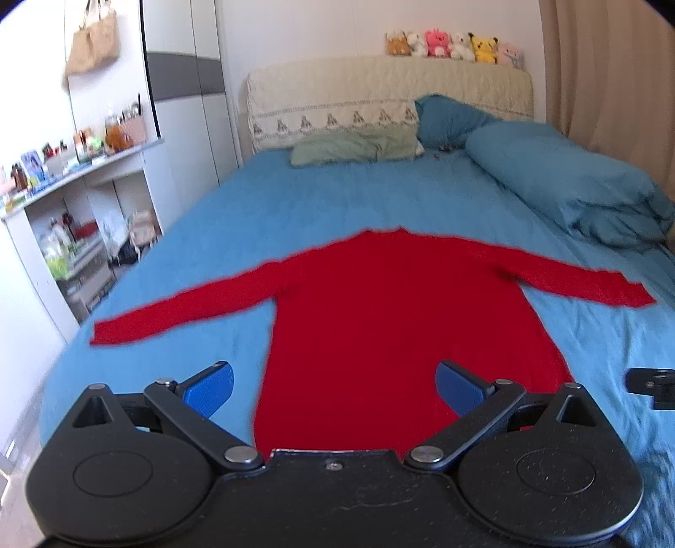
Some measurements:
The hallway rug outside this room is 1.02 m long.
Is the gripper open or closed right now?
The gripper is open.
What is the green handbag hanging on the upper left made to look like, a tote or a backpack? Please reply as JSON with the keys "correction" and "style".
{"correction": "The bag hanging on the upper left is tan, not green.", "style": "tote"}
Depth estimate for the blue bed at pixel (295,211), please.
36.5 inches.
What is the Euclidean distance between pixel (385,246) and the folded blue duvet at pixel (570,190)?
21.5 inches.
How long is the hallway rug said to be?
1.02 m long
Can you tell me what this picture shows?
A bedroom seen from above a gripper, with a long-sleeved red garment spread out on a blue bed, plush toys along the headboard and a cluttered white shelf unit to the left.
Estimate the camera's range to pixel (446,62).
54.0 inches.
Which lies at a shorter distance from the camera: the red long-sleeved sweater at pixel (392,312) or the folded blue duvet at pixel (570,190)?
The red long-sleeved sweater.
